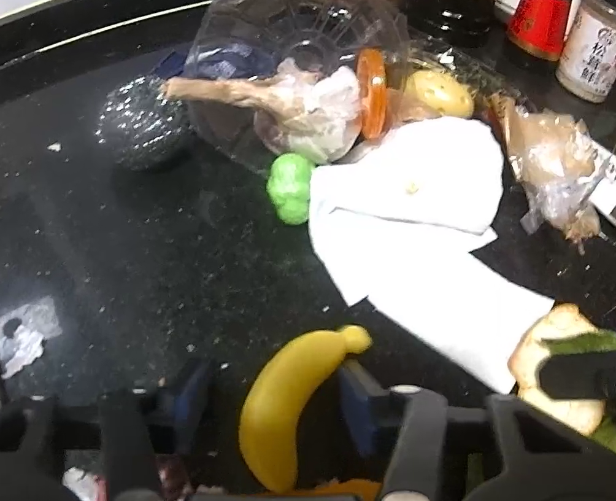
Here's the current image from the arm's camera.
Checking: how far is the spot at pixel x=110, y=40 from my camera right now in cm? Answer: 34.2 cm
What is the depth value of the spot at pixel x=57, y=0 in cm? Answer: 31.7 cm
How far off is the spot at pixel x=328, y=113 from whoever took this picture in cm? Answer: 19.5 cm
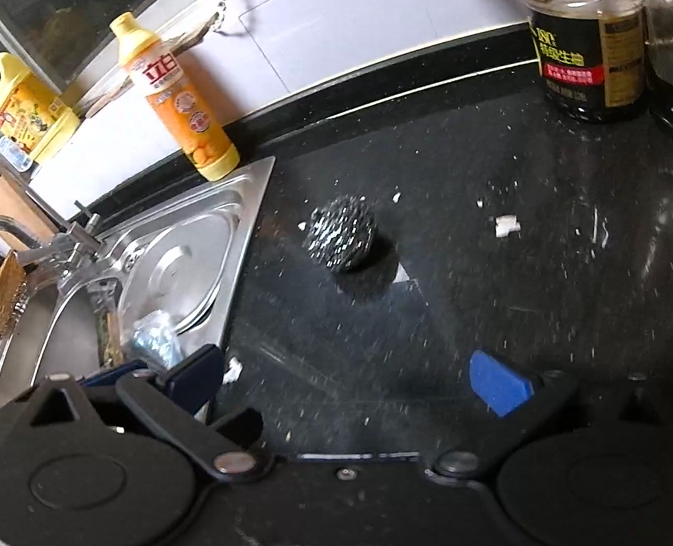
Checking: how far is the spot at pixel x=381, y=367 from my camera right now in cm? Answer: 23.3 cm
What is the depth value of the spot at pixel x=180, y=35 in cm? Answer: 40.3 cm
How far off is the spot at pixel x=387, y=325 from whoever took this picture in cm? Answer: 24.7 cm
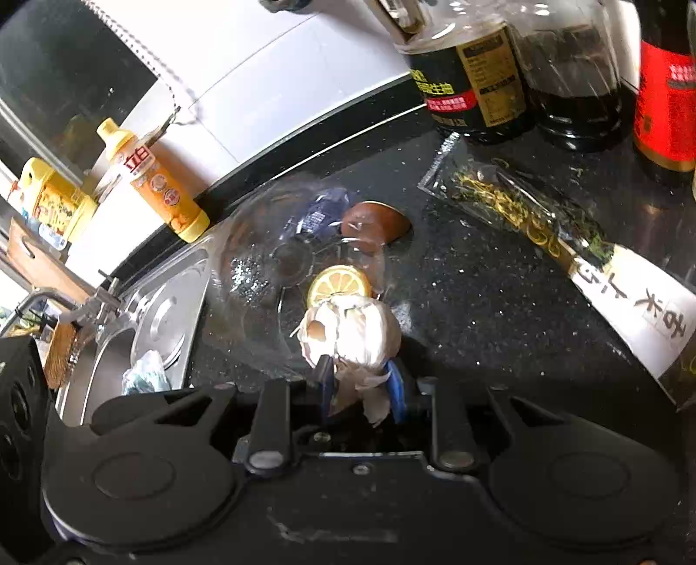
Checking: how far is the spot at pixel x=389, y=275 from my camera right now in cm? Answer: 22.8 cm
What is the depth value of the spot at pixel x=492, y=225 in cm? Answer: 19.4 cm
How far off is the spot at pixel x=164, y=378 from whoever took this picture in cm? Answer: 32.9 cm
